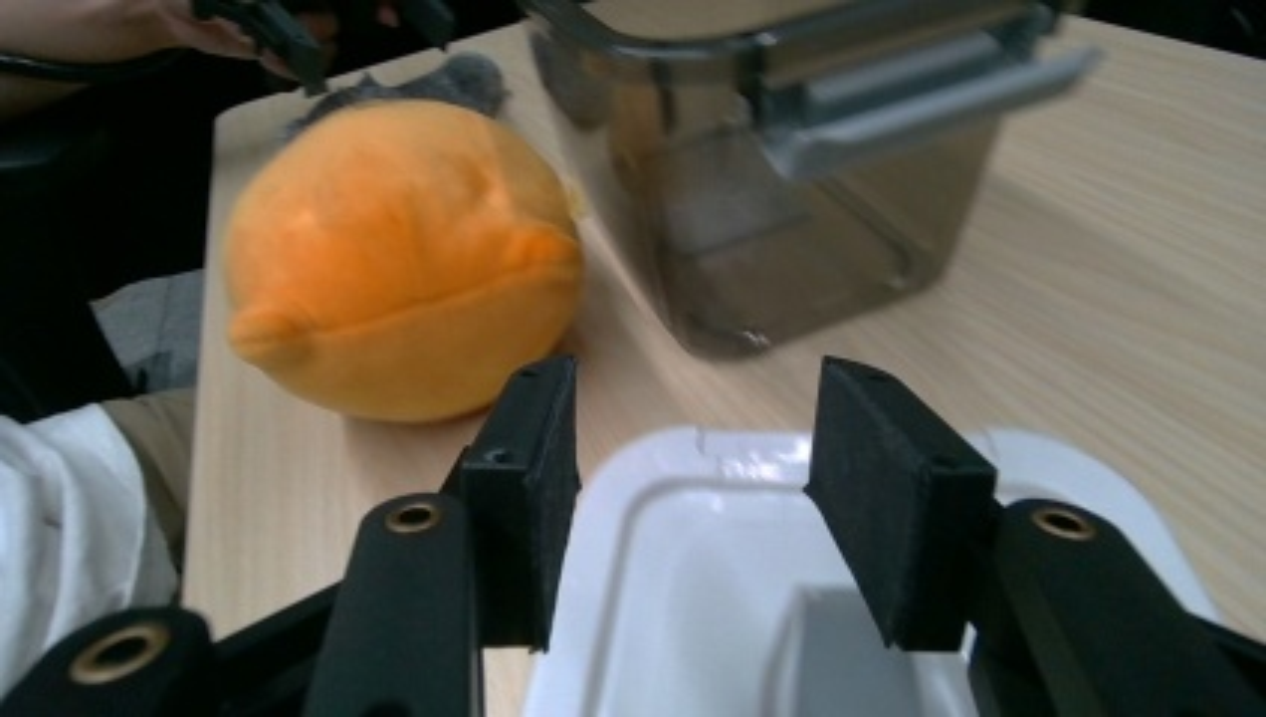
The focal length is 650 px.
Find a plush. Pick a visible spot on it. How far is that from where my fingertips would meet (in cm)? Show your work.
Where the fingertips would meet: pixel (684, 396), depth: about 11.2 cm
Plush: pixel (407, 261), depth: about 19.8 cm
Forward = object depth - fingertip depth = 19.8 - 11.2 = 8.6 cm
Right of the fingertips: about -7.8 cm
Down from the fingertips: about -3.6 cm
Distance = sqrt(forward^2 + right^2 + down^2) = sqrt(8.6^2 + (-7.8)^2 + (-3.6)^2) = 12.2 cm
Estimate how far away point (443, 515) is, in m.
0.067
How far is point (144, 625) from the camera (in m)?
0.054
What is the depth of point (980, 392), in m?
0.233
